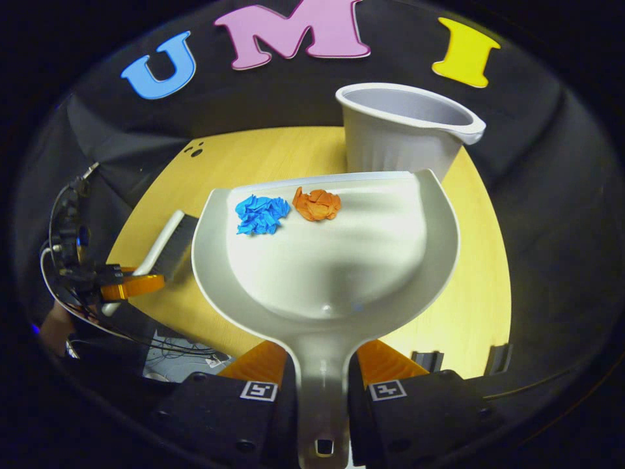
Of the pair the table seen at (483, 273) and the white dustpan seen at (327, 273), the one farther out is the table.
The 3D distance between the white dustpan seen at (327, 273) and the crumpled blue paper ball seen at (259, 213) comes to 8.5 centimeters.
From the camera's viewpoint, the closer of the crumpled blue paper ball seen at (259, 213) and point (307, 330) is point (307, 330).
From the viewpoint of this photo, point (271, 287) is 15.9 centimeters away.
